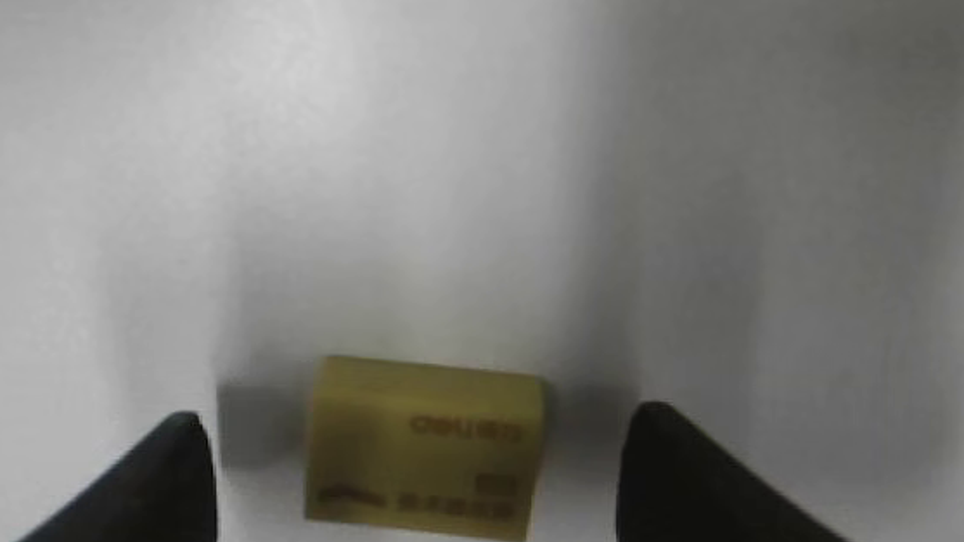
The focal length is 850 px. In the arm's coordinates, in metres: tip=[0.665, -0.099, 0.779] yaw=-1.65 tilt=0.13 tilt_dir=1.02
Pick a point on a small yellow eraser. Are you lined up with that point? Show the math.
Small yellow eraser: pixel (426, 447)
Spot straight below the gripper: (419, 475)
Gap right in the picture: about 0.001 m
Gap up in the picture: about 0.008 m
Picture right, in the arm's axes = (cos(yaw), sin(yaw)) = (cos(-1.65), sin(-1.65)) = (-0.079, -0.997)
Picture up, in the arm's axes = (-sin(yaw), cos(yaw)) = (0.997, -0.079)
Move = gap right * picture right + gap up * picture up = 0.001 * (-0.079, -0.997) + 0.008 * (0.997, -0.079) = (0.008, -0.002) m
Target = tip + move = (0.665, -0.099) + (0.008, -0.002) = (0.673, -0.101) m
Length of the move = sqrt(0.008^2 + (-0.002)^2) = 0.008 m
Lined up (within 0.02 m)? 0.008 < 0.02, so yes
